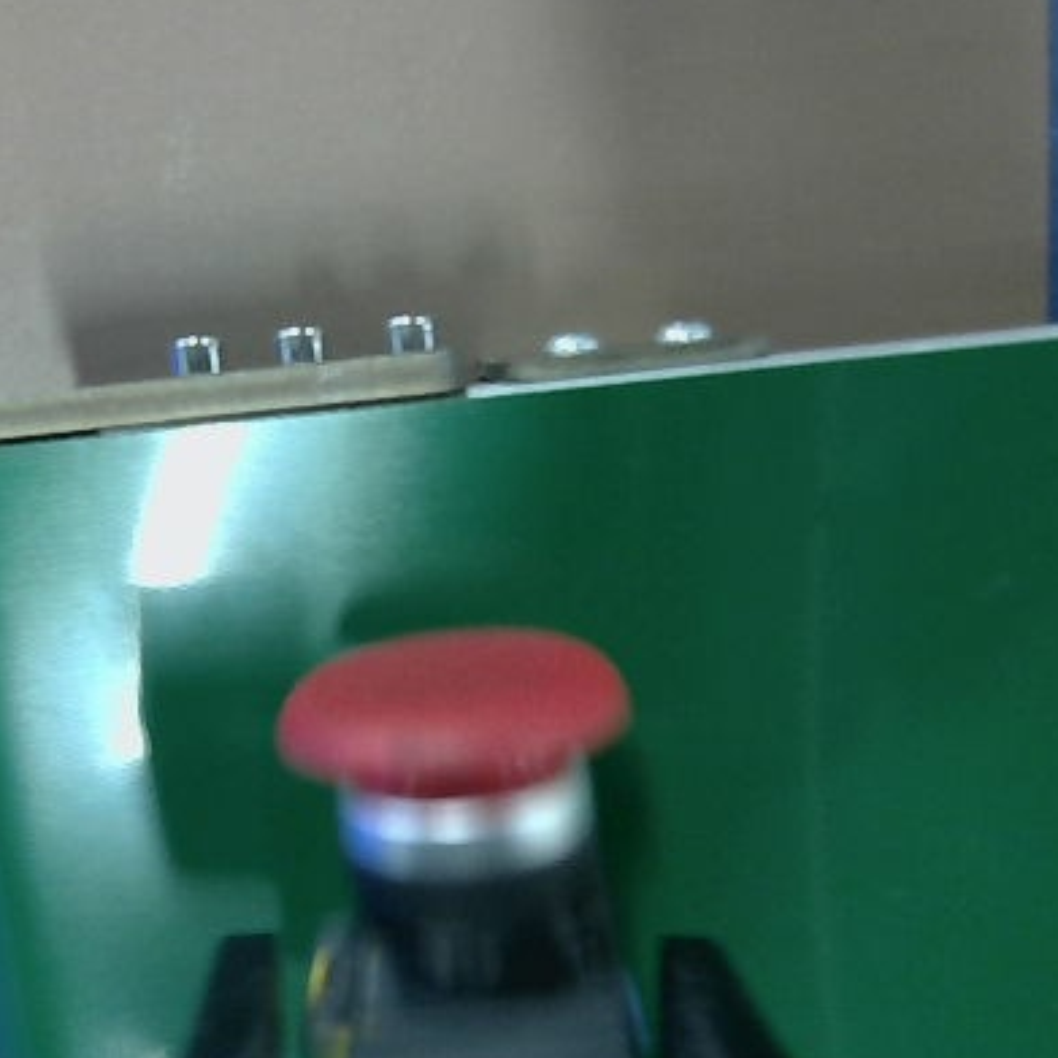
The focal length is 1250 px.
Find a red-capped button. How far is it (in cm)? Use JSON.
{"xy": [445, 713], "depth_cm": 15.6}
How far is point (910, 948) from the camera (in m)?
0.17
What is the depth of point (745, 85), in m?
0.22
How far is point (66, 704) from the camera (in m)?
0.17
